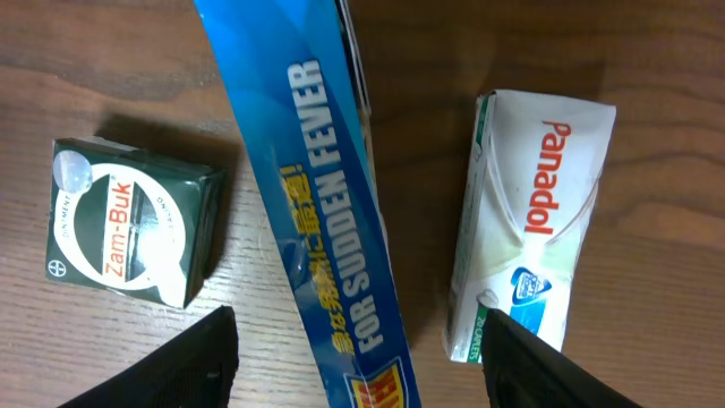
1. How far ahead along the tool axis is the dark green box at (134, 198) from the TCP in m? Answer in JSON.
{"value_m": 0.065}
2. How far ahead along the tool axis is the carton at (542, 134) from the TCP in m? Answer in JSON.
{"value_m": 0.070}
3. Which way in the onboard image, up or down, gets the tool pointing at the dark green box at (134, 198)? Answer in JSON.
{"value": "up"}
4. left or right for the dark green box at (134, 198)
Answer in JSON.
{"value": "left"}
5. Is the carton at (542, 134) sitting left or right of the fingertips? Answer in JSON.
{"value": "right"}
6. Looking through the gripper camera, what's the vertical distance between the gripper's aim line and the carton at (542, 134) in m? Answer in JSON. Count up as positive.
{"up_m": 0.036}
